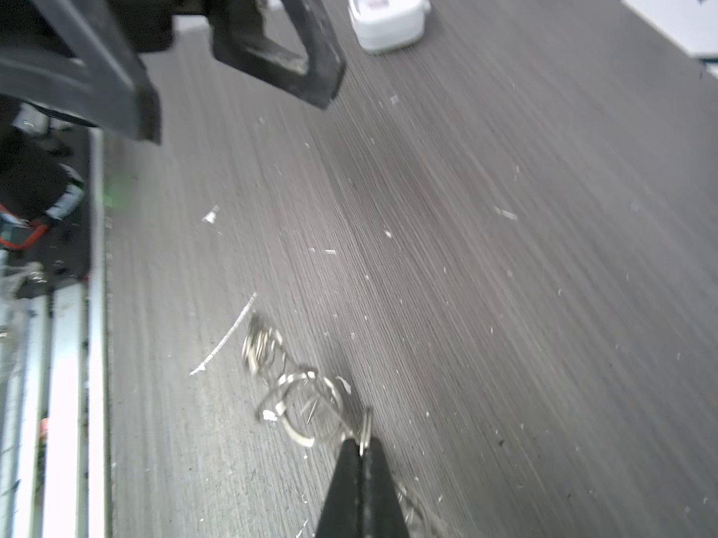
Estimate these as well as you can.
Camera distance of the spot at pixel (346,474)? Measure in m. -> Approximately 0.084 meters
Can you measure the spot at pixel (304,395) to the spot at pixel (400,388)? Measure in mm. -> Approximately 74 millimeters
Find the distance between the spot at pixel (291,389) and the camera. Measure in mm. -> Approximately 260 millimeters
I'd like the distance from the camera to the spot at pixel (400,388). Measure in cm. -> Approximately 25.7 centimeters
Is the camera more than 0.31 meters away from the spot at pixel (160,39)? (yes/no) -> No
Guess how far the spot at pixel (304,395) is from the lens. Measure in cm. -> Approximately 25.7 centimeters
